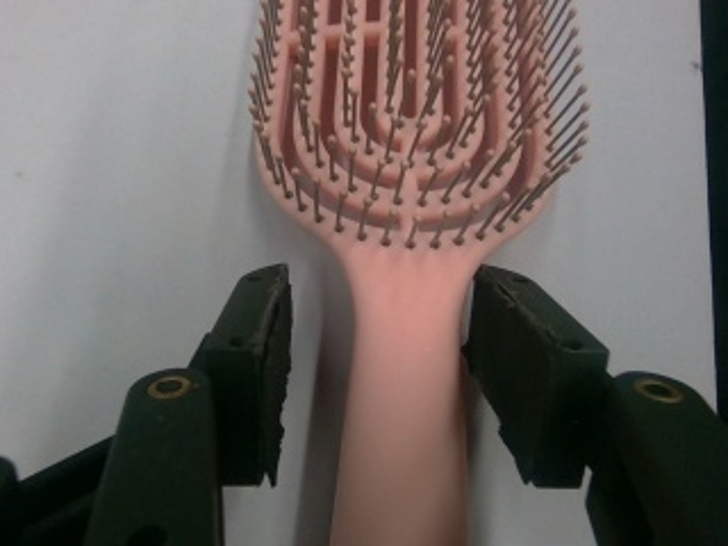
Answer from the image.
What's the range from the camera to point column 14, row 428? Answer in millimeters. 111
What's the range from the camera to point column 690, row 453? Answer in millimeters. 56
What's the range from the camera to point column 346, row 340? Answer in millimeters. 118
